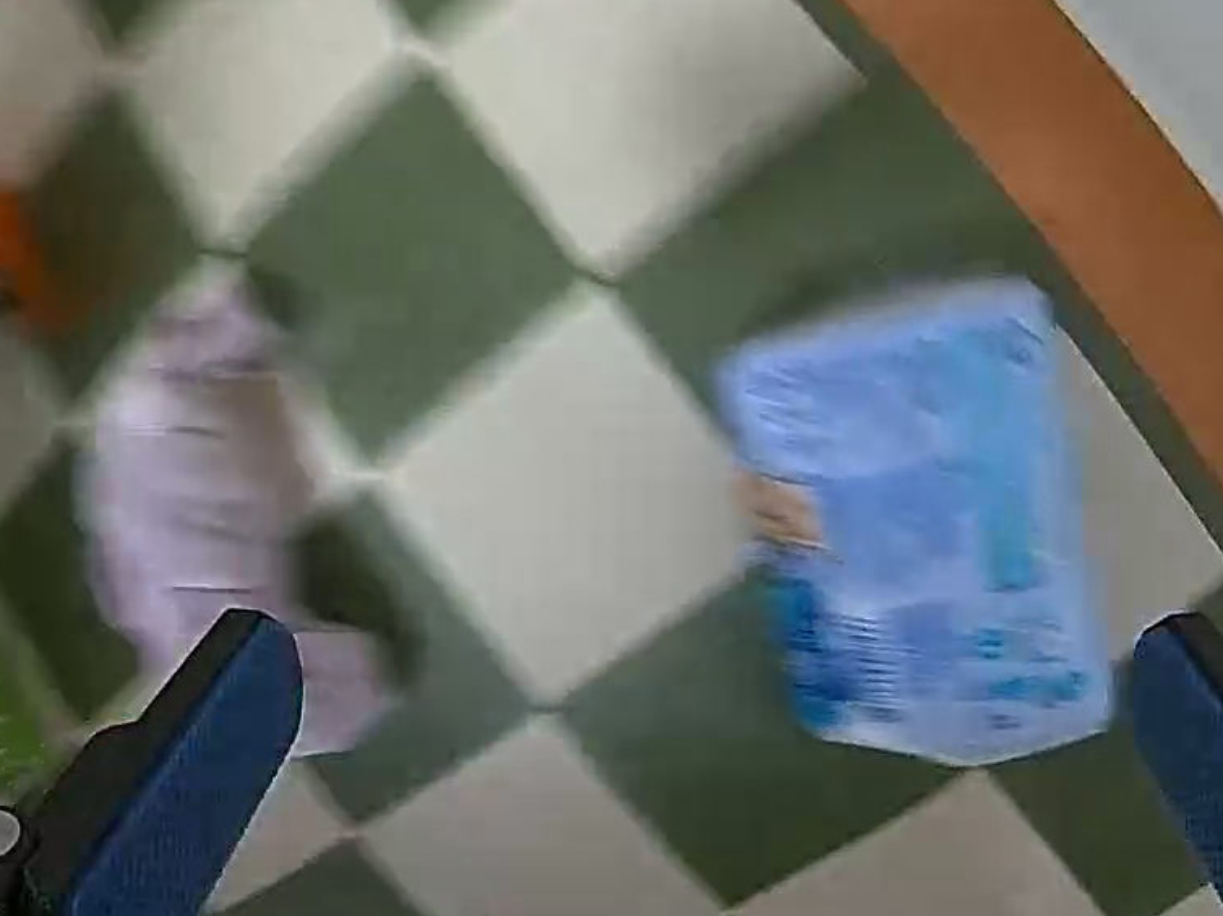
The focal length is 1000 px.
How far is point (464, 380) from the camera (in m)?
0.227
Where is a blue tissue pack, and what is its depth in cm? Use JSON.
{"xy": [902, 436], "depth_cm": 18.0}
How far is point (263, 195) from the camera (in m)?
0.234
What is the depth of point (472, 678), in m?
0.230
